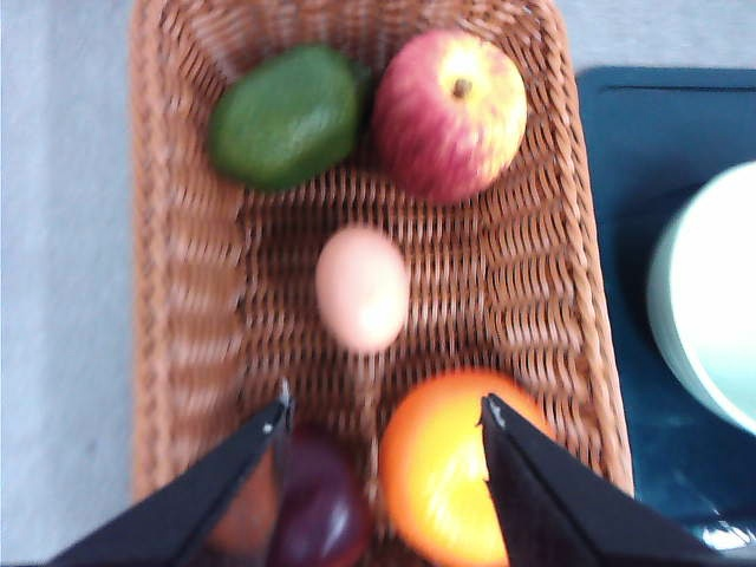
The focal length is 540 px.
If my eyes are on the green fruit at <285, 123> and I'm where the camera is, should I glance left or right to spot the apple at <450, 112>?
Right

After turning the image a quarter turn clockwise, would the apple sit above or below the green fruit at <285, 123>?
Below

